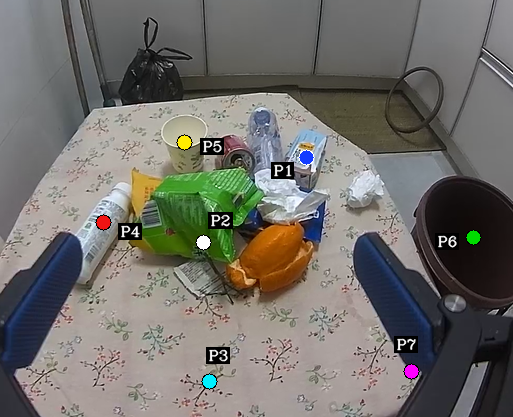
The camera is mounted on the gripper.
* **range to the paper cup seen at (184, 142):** 19.6 inches
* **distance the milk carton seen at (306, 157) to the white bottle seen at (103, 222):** 13.1 inches
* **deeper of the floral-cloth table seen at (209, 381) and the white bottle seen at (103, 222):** The white bottle
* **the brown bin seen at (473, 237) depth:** 22.0 inches
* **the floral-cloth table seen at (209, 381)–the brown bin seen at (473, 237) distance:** 22.1 inches
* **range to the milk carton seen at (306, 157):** 20.7 inches
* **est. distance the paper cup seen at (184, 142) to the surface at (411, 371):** 18.6 inches
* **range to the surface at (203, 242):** 14.9 inches
